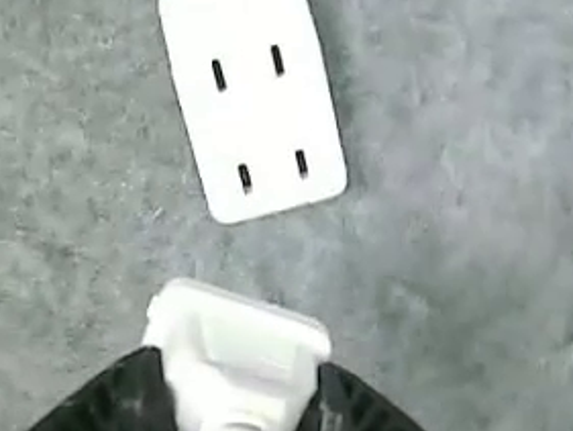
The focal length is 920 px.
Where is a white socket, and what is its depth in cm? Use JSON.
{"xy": [253, 99], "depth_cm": 18.7}
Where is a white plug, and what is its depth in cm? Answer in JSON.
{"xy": [235, 352], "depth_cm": 12.9}
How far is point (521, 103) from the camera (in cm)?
21.1
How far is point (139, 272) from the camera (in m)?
0.22
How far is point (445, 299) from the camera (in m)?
0.23
